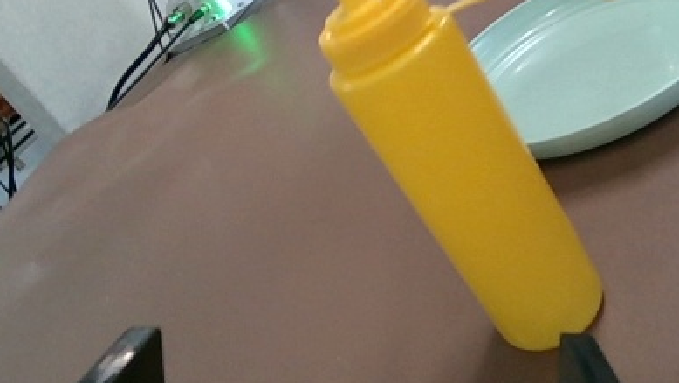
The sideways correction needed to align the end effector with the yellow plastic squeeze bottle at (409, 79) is 1.1 centimeters right.
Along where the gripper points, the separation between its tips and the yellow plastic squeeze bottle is 6.6 centimeters.
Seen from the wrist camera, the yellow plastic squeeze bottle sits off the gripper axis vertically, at 5.9 centimeters up.
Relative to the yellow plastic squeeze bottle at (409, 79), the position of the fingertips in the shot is lower.
